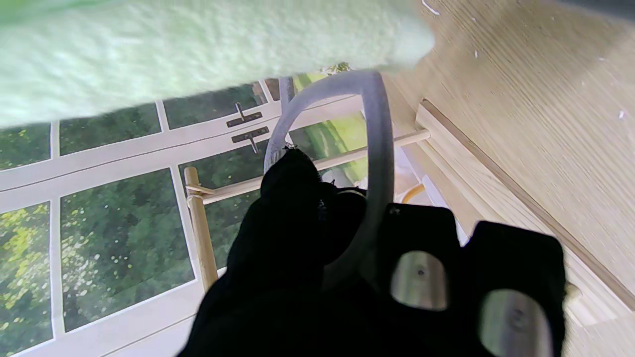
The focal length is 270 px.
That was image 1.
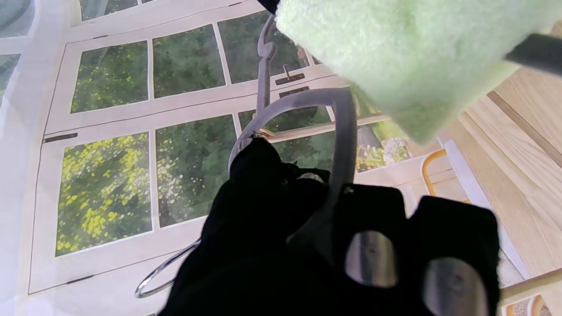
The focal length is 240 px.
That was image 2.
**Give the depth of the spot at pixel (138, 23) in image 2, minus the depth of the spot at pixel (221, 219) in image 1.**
0.204 m

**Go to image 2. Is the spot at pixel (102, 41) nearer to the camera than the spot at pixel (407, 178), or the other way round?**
the spot at pixel (407, 178)

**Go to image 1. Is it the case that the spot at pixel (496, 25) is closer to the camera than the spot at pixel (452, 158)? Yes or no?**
yes

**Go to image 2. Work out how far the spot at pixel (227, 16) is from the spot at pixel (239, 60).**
0.168 m

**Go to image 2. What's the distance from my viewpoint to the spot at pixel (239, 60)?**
0.621 m

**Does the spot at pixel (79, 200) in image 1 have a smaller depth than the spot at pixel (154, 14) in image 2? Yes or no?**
yes

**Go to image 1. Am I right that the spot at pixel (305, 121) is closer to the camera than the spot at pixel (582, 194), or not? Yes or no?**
no

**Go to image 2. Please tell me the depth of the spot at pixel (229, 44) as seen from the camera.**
0.641 m

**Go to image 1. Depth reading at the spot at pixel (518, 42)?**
0.243 m

